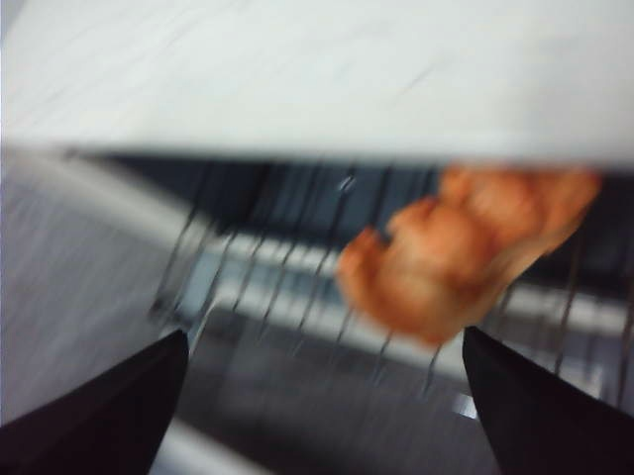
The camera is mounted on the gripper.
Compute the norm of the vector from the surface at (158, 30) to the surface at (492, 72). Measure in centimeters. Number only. 11.4
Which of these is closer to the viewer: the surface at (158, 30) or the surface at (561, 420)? surface at (561, 420)
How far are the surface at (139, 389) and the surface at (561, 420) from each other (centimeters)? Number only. 8.3
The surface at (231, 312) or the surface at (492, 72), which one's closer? surface at (492, 72)
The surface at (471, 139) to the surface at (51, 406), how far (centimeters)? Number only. 9.1
